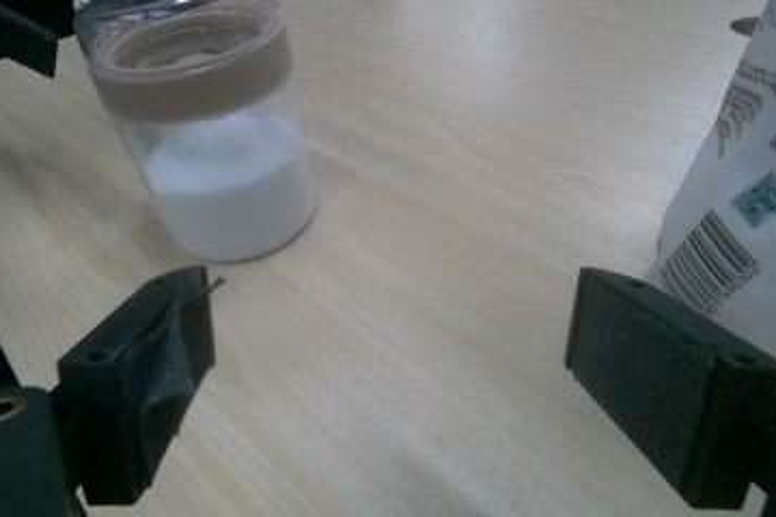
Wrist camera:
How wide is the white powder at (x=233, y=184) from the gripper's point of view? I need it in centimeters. about 7.0 cm
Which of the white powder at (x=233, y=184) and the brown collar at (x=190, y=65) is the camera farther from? the white powder
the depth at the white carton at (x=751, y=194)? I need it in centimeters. about 13.9 cm
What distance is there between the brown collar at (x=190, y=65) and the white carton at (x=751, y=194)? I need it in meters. about 0.183 m
